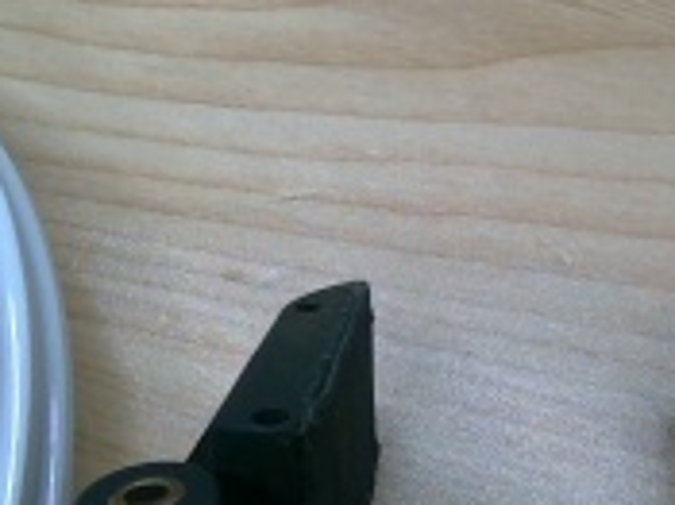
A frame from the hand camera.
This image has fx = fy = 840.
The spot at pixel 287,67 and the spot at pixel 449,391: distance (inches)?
2.7 in
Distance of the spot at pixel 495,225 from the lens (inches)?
5.0 in
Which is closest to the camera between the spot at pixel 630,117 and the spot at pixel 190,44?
The spot at pixel 630,117
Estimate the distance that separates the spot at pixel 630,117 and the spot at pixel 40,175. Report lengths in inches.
3.7 in
